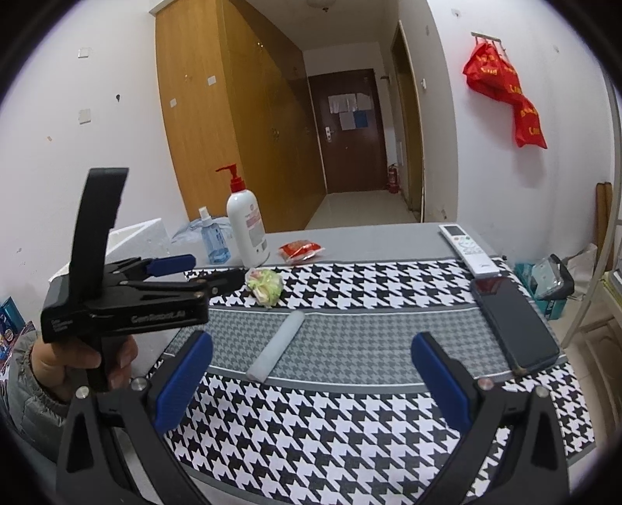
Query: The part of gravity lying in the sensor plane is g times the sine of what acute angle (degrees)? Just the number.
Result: 63
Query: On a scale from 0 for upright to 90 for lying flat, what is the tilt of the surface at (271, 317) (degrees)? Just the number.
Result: 90
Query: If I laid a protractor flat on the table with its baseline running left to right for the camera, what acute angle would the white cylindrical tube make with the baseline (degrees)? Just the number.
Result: 64
